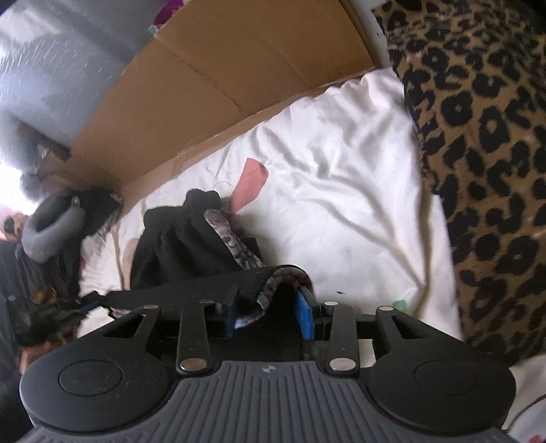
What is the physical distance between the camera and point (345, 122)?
249 mm

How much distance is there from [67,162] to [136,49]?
0.46 meters

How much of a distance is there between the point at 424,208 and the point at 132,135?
0.58m

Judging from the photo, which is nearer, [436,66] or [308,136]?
[436,66]

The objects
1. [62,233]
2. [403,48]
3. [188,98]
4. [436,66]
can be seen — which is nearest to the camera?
[436,66]

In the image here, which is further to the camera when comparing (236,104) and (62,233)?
(62,233)

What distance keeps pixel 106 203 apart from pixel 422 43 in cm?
84.3

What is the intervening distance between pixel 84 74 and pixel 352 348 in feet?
2.10

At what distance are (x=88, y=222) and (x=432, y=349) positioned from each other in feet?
2.81

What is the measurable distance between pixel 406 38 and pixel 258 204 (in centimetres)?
24.8

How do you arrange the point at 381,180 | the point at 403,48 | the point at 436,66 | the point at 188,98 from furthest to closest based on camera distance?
the point at 188,98 → the point at 381,180 → the point at 403,48 → the point at 436,66

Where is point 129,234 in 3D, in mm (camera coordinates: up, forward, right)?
(-11, 494, -308)

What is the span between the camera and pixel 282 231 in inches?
10.62

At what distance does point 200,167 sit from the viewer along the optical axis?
0.42 metres

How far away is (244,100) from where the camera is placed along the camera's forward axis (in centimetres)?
38.7

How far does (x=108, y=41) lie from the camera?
31.9 cm

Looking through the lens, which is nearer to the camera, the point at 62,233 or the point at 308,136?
the point at 308,136

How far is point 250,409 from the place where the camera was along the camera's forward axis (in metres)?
0.04

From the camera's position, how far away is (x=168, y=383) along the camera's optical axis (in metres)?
0.05

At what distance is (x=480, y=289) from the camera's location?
0.343 feet

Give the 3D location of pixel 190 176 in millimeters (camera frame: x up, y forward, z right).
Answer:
(96, 430, -141)

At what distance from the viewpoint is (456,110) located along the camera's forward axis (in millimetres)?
111

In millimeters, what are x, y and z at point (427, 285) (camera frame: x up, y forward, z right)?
(-42, 164, 121)
